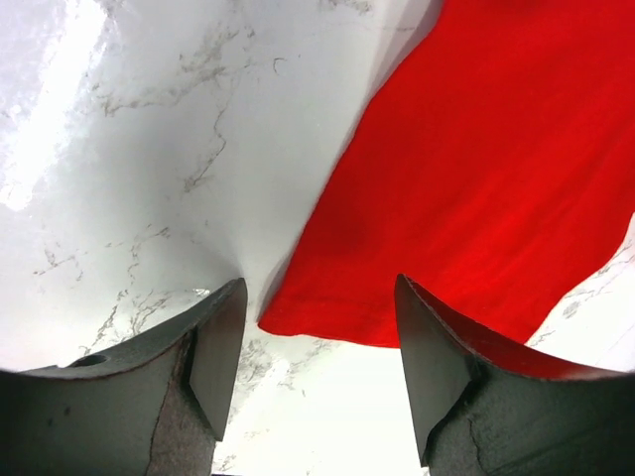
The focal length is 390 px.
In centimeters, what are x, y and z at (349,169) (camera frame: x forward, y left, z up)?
(14.3, -1.0, 2.6)

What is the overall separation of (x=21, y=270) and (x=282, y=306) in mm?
90

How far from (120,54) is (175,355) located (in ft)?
0.268

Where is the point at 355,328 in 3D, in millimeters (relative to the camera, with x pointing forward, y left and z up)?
(182, -15, -42)

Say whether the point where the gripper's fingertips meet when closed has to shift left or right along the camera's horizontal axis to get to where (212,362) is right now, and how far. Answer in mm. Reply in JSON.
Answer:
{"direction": "left", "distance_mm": 28}

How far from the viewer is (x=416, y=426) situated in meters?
0.116

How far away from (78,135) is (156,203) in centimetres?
2.9

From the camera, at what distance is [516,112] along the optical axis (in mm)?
153

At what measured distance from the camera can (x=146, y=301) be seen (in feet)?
0.462

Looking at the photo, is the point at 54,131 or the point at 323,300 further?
the point at 323,300

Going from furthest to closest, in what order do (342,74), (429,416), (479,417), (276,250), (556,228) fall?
(556,228)
(276,250)
(342,74)
(429,416)
(479,417)

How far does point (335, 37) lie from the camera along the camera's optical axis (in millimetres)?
120

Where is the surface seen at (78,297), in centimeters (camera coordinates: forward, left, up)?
(13.2, 8.4, -2.0)

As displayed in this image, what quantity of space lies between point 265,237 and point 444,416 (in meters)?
0.086

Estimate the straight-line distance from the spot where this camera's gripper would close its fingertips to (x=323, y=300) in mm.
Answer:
20

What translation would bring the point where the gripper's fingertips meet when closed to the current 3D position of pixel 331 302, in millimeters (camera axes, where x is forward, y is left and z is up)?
(20, -6, -9)

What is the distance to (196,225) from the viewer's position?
0.134 metres

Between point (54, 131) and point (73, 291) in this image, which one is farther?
point (73, 291)

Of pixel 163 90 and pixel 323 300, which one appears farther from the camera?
pixel 323 300

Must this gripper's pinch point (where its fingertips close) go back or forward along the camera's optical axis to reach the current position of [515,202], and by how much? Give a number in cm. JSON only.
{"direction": "forward", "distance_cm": 2.6}

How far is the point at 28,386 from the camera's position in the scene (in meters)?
0.042

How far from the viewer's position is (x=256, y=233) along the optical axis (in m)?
0.143

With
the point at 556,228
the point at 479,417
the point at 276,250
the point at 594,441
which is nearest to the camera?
the point at 594,441

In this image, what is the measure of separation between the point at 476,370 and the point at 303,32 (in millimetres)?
103

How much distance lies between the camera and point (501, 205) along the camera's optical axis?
173 mm

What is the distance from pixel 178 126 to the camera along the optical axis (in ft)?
0.384
